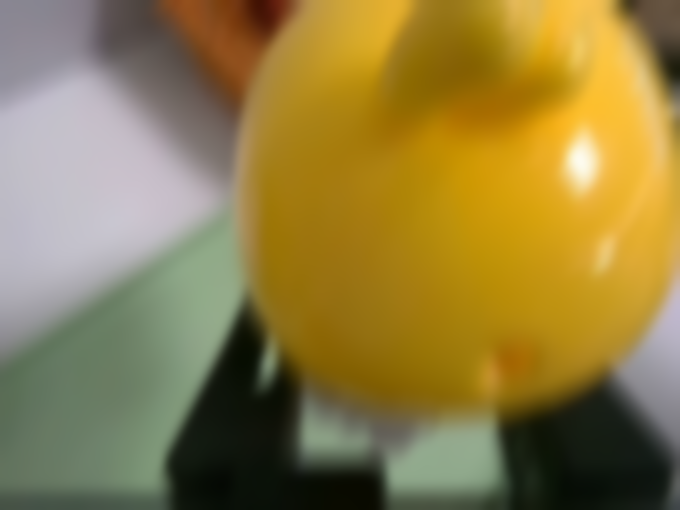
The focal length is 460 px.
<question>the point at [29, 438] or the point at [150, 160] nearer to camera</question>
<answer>point at [29, 438]</answer>
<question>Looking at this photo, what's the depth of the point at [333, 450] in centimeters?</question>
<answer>28.7</answer>
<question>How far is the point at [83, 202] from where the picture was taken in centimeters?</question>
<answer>31.1</answer>
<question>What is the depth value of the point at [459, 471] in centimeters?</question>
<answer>29.8</answer>
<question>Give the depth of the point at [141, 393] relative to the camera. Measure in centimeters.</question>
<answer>27.5</answer>
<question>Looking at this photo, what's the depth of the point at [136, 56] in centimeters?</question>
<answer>35.9</answer>
